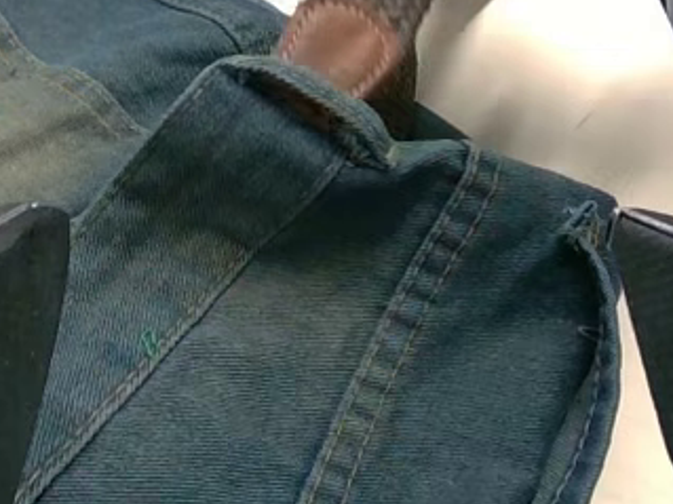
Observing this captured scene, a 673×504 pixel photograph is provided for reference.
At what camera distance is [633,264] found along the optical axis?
0.338ft

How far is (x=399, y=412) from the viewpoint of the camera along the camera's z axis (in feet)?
0.814

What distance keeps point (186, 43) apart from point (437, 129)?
10.9cm

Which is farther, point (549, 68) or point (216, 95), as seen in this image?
point (549, 68)

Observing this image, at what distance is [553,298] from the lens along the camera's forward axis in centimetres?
28.0

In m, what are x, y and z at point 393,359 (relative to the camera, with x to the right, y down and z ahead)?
(0.017, 0.032, 0.255)

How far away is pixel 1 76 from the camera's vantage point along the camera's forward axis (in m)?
0.306

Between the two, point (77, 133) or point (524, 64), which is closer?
point (77, 133)

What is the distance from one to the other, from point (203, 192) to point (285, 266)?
34 mm

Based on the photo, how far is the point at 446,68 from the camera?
0.389m

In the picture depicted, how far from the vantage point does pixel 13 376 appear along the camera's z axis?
80mm

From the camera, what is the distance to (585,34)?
431mm

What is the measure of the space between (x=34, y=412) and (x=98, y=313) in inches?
6.05

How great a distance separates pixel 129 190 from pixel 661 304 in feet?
0.624

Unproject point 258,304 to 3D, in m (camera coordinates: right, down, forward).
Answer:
(-0.024, 0.016, 0.255)

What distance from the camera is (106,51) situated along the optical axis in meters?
0.325

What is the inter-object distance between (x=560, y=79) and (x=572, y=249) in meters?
0.145

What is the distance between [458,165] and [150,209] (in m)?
0.101

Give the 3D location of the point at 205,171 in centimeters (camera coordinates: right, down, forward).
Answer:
(-4.0, -2.5, 25.4)

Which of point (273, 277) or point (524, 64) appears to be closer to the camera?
point (273, 277)

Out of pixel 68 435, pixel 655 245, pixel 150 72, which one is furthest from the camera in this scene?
pixel 150 72

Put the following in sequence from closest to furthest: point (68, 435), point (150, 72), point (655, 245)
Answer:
point (655, 245), point (68, 435), point (150, 72)

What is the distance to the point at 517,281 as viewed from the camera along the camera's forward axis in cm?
27.9
